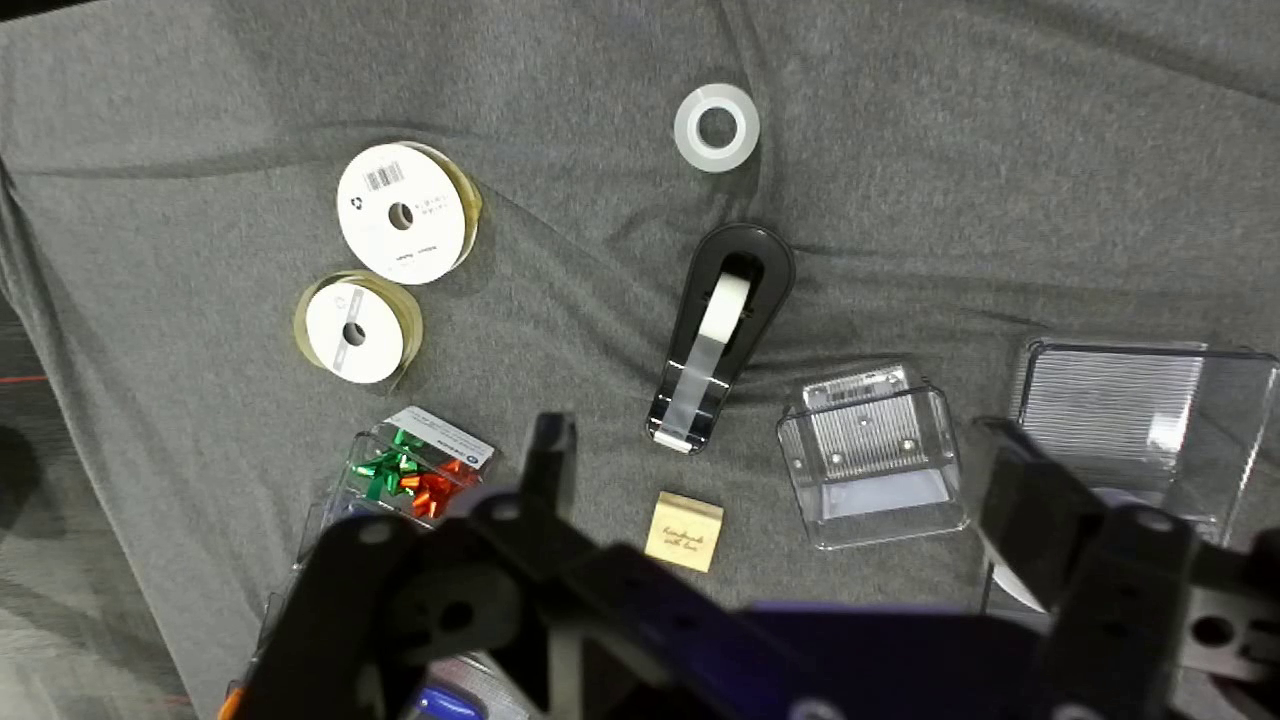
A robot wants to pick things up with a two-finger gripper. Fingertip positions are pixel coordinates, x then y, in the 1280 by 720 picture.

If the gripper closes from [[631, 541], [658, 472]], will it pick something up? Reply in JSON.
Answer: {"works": false, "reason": "slips"}

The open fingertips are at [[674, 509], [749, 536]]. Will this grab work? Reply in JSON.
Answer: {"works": false, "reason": "finger_hits_object"}

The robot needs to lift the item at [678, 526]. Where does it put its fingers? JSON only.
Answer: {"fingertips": [[643, 507], [730, 533]]}

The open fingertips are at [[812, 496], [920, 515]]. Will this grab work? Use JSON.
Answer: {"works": false, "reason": "finger_hits_object"}

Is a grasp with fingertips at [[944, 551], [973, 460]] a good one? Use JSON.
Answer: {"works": false, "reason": "off_balance"}

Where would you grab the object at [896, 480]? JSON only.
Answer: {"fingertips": [[886, 544], [905, 452]]}

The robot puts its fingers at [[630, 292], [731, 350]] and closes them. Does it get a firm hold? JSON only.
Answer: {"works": false, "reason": "finger_hits_object"}

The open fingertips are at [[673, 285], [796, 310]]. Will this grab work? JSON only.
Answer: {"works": true}

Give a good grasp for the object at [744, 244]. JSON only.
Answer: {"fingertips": [[665, 304], [771, 349]]}

